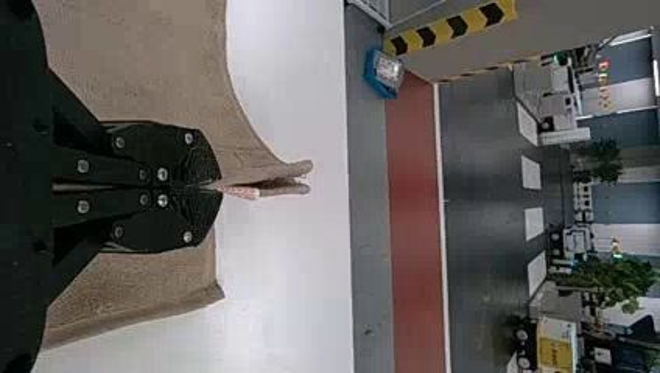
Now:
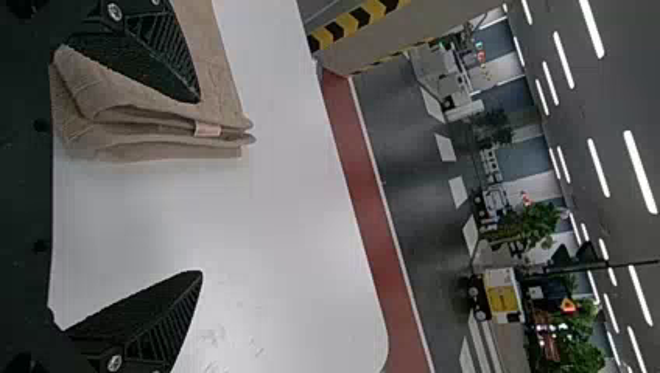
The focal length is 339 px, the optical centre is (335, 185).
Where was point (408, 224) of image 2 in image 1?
[463, 247]
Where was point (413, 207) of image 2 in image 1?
[474, 231]
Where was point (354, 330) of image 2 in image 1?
out of view
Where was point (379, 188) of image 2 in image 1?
[439, 204]
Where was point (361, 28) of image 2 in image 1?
[455, 38]
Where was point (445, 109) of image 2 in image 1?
[542, 131]
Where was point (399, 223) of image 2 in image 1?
[453, 244]
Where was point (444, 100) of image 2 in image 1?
[543, 120]
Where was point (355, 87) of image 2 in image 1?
[439, 96]
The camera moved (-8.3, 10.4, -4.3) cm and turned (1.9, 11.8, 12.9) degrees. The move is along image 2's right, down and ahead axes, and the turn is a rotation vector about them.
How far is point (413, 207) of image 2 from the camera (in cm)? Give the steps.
In image 1: (474, 231)
Lens distortion: small
With the camera's turn undone = (474, 231) rotated by (-1.9, -11.8, -12.9) degrees = (406, 216)
Parallax in y = 216 - 207 = 9 px, too small to triangulate
Depth ~ 395.6 cm
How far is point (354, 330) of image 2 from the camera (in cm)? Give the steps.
In image 1: out of view, so can't triangulate
Depth ~ 45.9 cm
